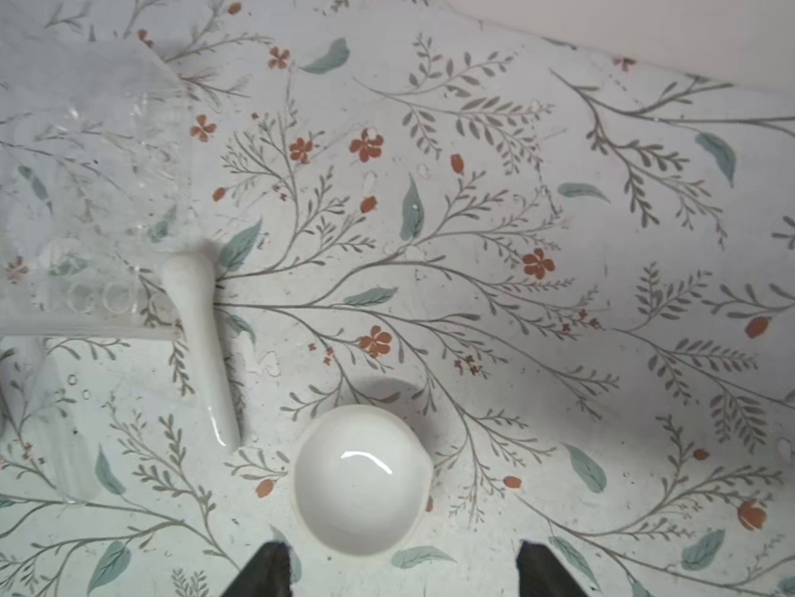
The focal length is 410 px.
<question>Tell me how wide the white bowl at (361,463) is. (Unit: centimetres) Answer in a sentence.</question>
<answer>Side to side, the width of the white bowl at (361,463) is about 6.3 cm.</answer>
